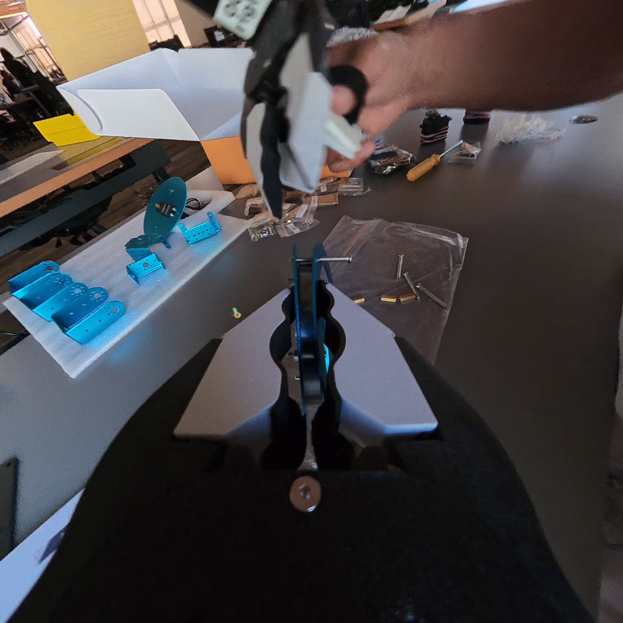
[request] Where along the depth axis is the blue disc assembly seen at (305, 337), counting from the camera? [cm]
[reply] Approx. 12.9 cm
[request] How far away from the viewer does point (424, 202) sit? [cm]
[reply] Approx. 37.5 cm
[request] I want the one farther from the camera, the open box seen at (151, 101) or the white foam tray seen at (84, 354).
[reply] The open box
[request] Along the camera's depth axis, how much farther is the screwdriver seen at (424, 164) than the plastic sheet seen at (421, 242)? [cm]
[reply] Approx. 9.3 cm
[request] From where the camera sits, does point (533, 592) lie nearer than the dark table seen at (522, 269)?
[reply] Yes
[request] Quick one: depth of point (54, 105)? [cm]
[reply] Approx. 433.0 cm
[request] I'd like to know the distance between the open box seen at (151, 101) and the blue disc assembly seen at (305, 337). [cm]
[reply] Approx. 59.3 cm
